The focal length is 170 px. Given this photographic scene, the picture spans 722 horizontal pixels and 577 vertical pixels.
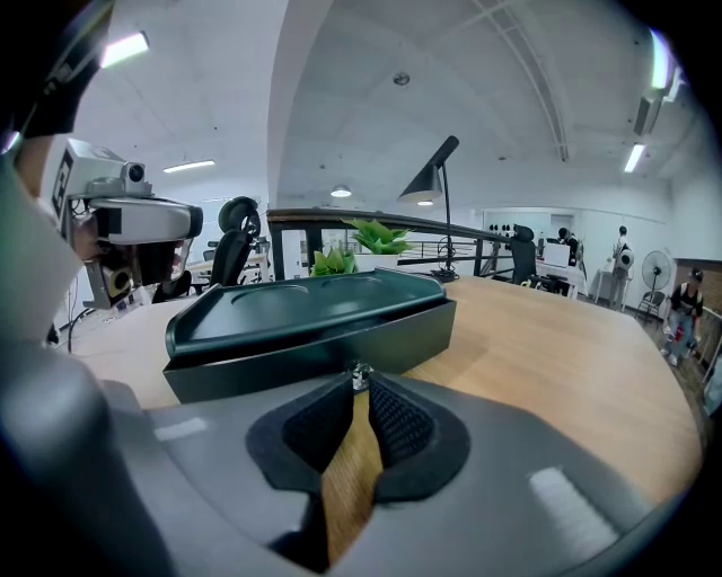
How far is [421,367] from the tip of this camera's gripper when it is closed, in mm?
103

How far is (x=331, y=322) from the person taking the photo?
0.13 metres

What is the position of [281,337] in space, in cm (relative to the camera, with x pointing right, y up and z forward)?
(-5.4, -3.4, 10.9)

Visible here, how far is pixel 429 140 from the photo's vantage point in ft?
9.95

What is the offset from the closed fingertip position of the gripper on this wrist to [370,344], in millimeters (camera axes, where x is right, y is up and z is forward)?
(15, 8, 27)

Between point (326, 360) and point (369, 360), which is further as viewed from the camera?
point (369, 360)

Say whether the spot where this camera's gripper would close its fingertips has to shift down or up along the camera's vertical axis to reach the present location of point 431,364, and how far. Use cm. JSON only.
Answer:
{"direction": "down", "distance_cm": 3.3}

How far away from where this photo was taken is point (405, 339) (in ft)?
0.50

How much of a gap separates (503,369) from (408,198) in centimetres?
56.0

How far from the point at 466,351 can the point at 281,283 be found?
0.26m

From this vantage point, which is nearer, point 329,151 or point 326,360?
point 326,360

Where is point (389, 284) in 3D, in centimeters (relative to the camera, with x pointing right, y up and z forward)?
(3.9, 0.6, 22.7)

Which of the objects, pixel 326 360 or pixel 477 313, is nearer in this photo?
pixel 326 360

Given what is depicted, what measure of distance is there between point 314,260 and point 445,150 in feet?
2.13

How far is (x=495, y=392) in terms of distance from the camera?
0.12 metres

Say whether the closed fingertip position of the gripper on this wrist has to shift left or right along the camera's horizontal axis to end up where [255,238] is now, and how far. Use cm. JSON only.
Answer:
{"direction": "left", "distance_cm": 47.0}

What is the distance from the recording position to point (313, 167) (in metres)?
4.12

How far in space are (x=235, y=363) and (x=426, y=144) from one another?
497.5 centimetres

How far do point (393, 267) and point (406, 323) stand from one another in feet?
0.77

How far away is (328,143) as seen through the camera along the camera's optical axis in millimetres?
3233

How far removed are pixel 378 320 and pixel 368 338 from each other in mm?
19

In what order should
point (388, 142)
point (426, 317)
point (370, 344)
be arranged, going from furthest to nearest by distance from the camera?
point (388, 142) > point (426, 317) > point (370, 344)

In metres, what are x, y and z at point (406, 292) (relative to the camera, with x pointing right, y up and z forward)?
(0.054, -0.004, 0.194)

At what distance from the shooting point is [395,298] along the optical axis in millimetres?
175

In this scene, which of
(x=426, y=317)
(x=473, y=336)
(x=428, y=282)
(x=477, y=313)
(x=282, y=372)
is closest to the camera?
(x=282, y=372)

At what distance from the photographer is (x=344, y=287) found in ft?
0.69

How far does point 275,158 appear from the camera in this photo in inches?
74.87
